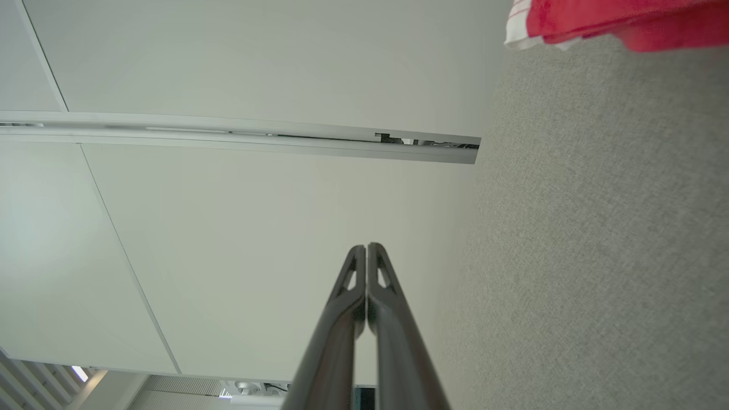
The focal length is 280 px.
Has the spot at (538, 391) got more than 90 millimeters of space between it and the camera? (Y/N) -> Y
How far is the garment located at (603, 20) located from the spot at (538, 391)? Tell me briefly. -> Looks like 250 millimeters.
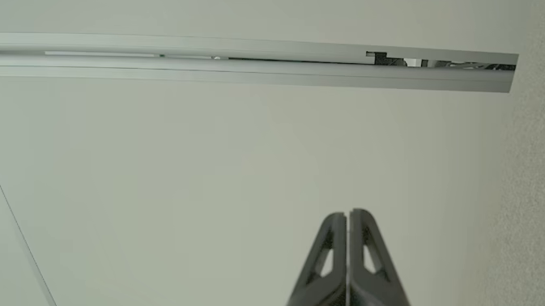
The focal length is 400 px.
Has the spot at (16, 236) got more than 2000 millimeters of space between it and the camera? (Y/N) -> N
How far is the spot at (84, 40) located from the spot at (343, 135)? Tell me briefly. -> Looks like 392 millimeters.
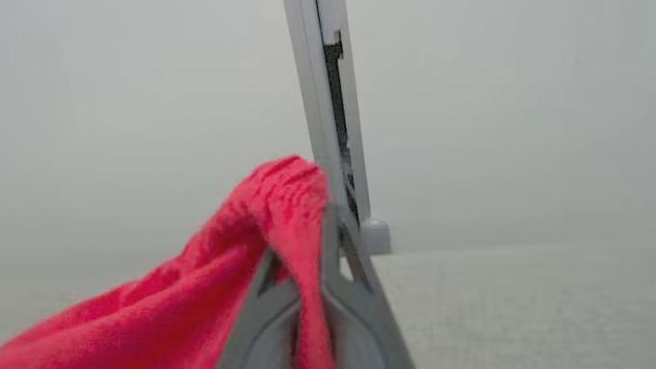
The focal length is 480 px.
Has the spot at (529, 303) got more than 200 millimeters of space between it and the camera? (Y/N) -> Y
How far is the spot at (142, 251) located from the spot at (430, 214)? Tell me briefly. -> Looks like 385 millimeters.
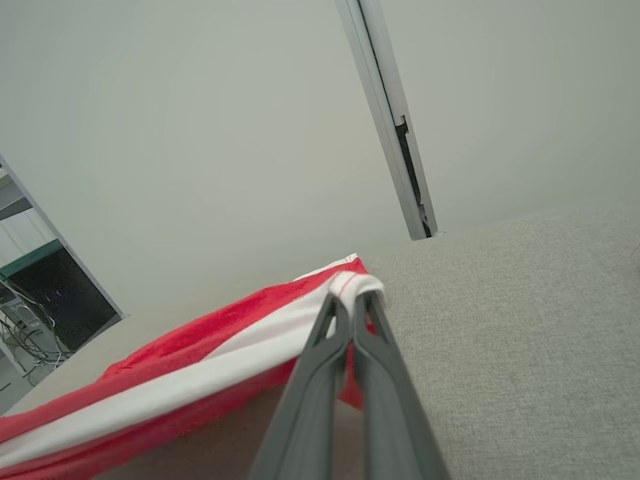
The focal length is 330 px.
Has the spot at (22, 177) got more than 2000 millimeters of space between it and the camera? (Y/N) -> N
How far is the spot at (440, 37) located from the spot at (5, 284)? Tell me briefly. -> Looks like 1497 millimeters.
